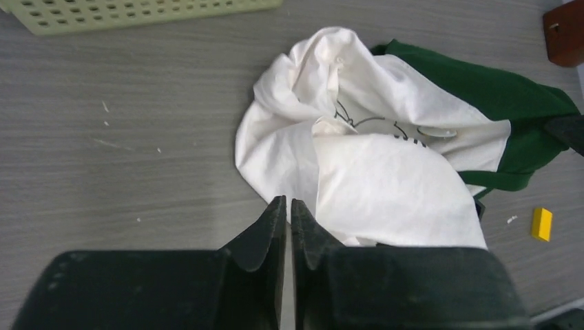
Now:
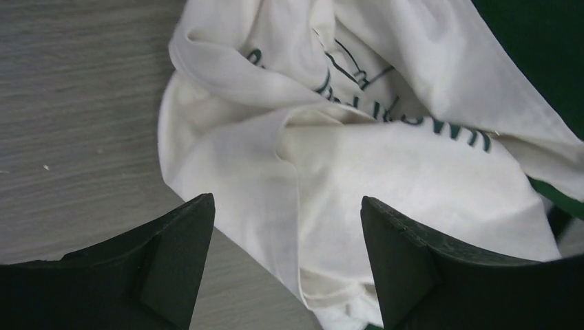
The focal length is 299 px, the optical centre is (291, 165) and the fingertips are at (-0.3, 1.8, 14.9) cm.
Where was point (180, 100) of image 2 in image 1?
[254, 118]
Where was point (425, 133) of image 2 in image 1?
[391, 137]
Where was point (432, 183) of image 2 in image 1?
[403, 177]
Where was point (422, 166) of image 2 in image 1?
[394, 162]
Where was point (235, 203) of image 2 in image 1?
[279, 184]
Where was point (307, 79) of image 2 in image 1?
[326, 112]
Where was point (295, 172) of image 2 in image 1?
[319, 162]
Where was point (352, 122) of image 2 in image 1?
[349, 134]
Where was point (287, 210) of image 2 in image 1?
[314, 186]
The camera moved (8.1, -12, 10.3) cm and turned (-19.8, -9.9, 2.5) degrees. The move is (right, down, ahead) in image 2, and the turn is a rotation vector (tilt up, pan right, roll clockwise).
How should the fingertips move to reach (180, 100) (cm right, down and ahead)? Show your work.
Match in image 1: (254, 118)
Lens distortion: small
With the camera's turn undone = (254, 118) rotated by (19.8, 9.9, -2.5) degrees = (300, 2)
Shift in x = 300 - 180 = 120 px
Pixels from centre = 300 - 291 = 9 px
Depth = (focal length * move right - pixels from centre * move ahead) / shift = (299 * 8.1 - 9 * 10.3) / 120 = (2421.9 - 92.7) / 120 = 2329.2 / 120 = 19.4 cm
Right of the camera = (x - centre x) * depth / focal length = (180 - 291) * 19.4 / 299 = -7.2 cm
Down from the camera = (y - centre y) * depth / focal length = (100 - 165) * 19.4 / 299 = -4.2 cm
From the fingertips = (right, down, depth) - fingertips = (-7.2, -4.2, 19.4) - (-0.3, 1.8, 14.9) = (-6.9, -6.0, 4.5) cm
Between the fingers? no
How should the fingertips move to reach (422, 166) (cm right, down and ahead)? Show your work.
Match in image 1: (394, 162)
Lens distortion: small
With the camera's turn undone = (394, 162) rotated by (19.8, 9.9, -2.5) degrees = (464, 42)
Shift in y = 42 - 166 = -124 px
Pixels from centre = 42 - 165 = -123 px
Depth = (focal length * move down - pixels from centre * move ahead) / shift = (299 * (-12) - (-123) * 10.3) / (-124) = (-3588 - (-1266.9)) / (-124) = -2321.1 / (-124) = 18.7 cm
Right of the camera = (x - centre x) * depth / focal length = (422 - 291) * 18.7 / 299 = 8.2 cm
Down from the camera = (y - centre y) * depth / focal length = (166 - 165) * 18.7 / 299 = 0.1 cm
From the fingertips = (right, down, depth) - fingertips = (8.2, 0.1, 18.7) - (-0.3, 1.8, 14.9) = (8.5, -1.7, 3.8) cm
Between the fingers? no
